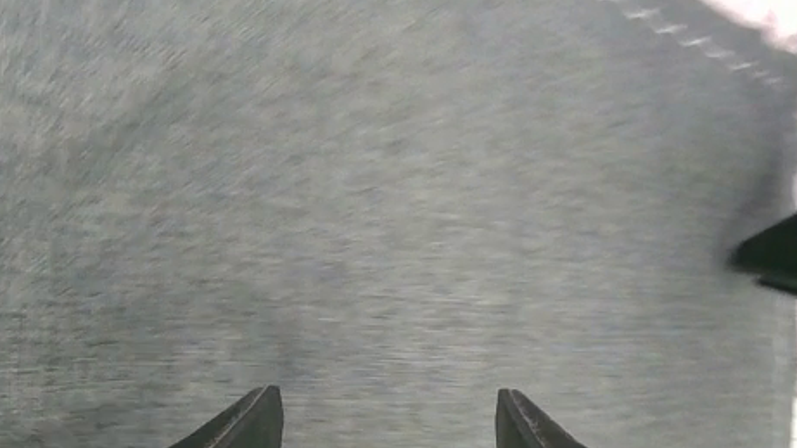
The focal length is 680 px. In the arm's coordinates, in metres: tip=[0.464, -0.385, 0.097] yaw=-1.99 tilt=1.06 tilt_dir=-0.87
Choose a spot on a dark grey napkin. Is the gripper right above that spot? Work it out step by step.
Dark grey napkin: pixel (374, 156)
Spot straight below the gripper: (255, 387)
Offset right in the image: about 0.040 m
Offset up in the image: about 0.076 m
Image right, in the arm's axes = (cos(yaw), sin(yaw)) = (cos(-1.99), sin(-1.99)) = (-0.407, -0.913)
Image up, in the arm's axes = (-sin(yaw), cos(yaw)) = (0.913, -0.407)
Move = offset right * image right + offset up * image up = 0.040 * (-0.407, -0.913) + 0.076 * (0.913, -0.407) = (0.053, -0.067) m
Goal = tip + move = (0.464, -0.385) + (0.053, -0.067) = (0.517, -0.452) m
Length of the move = sqrt(0.053^2 + (-0.067)^2) = 0.085 m
Lined up (within 0.02 m)? 0.085 >= 0.02, so no
